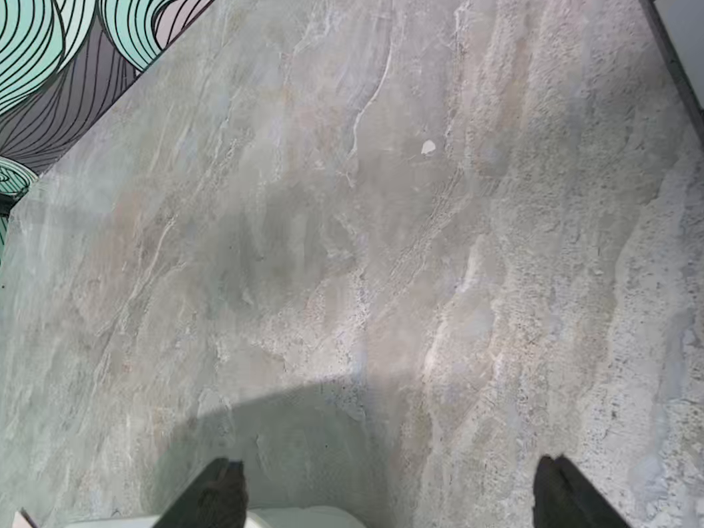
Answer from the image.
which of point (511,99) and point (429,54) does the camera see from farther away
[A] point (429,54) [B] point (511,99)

A

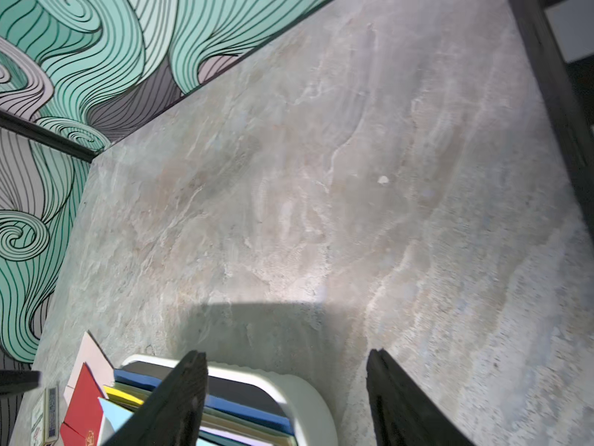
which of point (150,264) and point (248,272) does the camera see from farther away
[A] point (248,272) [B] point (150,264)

B

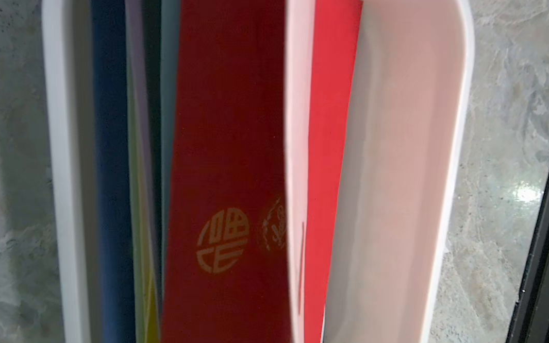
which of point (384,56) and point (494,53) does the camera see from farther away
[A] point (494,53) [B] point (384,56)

A

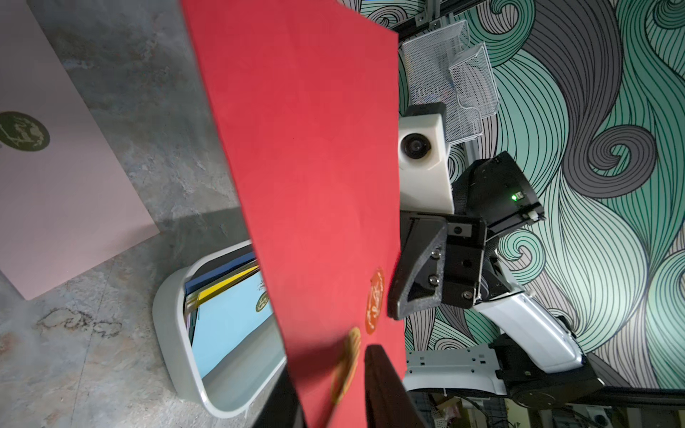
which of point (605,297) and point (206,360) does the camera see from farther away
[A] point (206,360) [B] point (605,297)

B

